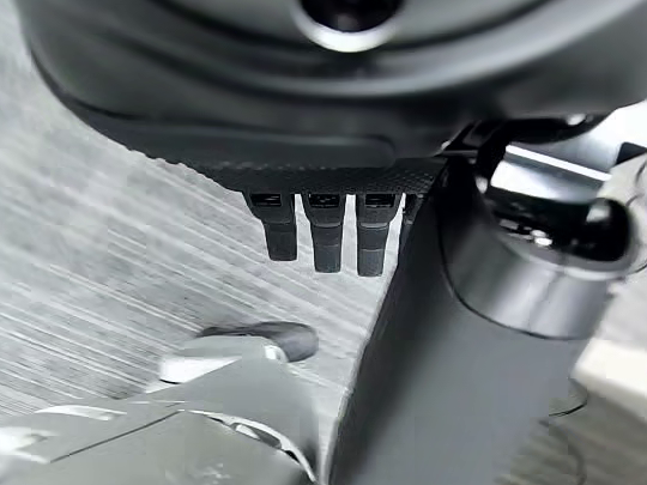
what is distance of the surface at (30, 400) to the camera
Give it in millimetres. 583 mm.
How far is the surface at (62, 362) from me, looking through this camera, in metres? 0.584 m.
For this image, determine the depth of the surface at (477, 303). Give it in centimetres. 5.9 cm.
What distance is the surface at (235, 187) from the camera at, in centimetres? 10.6 cm.
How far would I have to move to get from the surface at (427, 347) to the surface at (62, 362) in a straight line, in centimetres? 68.2 cm.
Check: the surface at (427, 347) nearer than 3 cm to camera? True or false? False.
